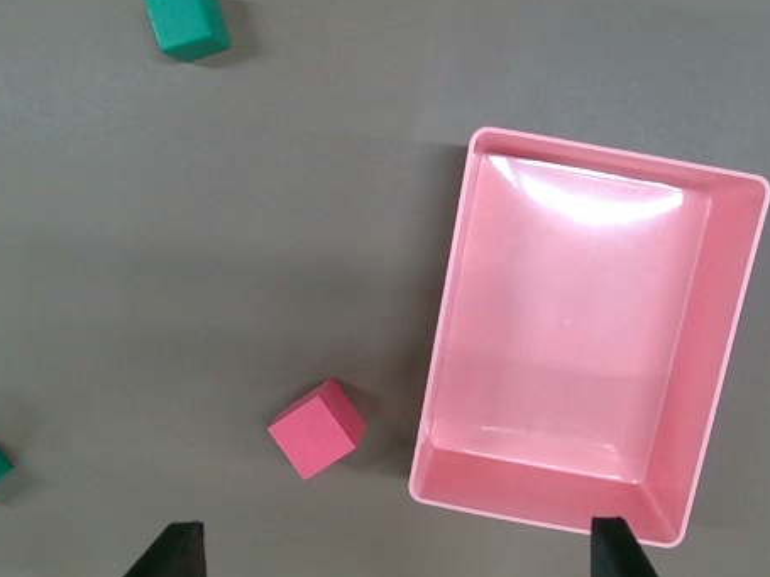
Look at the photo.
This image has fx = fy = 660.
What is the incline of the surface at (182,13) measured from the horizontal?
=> 1 degree.
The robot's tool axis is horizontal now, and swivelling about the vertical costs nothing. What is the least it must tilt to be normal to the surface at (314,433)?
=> 89 degrees.
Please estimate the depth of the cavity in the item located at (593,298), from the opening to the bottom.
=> 94 millimetres.
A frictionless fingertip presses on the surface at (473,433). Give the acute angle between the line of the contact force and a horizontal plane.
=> 90 degrees.
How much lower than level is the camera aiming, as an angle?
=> 78 degrees.
